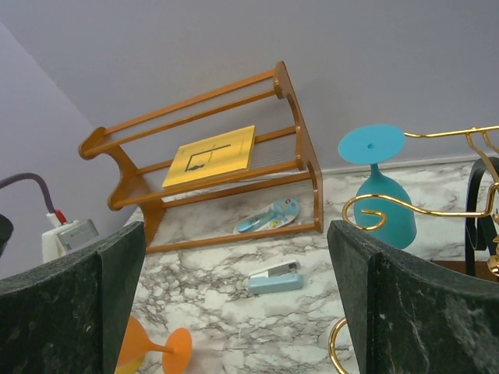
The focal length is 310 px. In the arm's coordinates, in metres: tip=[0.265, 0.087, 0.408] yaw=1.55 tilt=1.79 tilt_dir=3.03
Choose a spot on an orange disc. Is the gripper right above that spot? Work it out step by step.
Orange disc: pixel (175, 361)
Going straight down, the gripper lands: below the image
Gap right in the image ~ -0.263 m
Gap up in the image ~ 0.118 m
Image right, in the arm's axes = (cos(yaw), sin(yaw)) = (cos(1.55), sin(1.55)) = (0.021, 1.000)
Image up, in the arm's axes = (-sin(yaw), cos(yaw)) = (-1.000, 0.021)
Move = gap right * image right + gap up * image up = -0.263 * (0.021, 1.000) + 0.118 * (-1.000, 0.021) = (-0.124, -0.261) m
Target = tip + move = (0.265, 0.087) + (-0.124, -0.261) = (0.141, -0.174) m
Distance to move = sqrt((-0.124)**2 + (-0.261)**2) = 0.289 m
Lined up (within 0.02 m)? 0.289 >= 0.02, so no
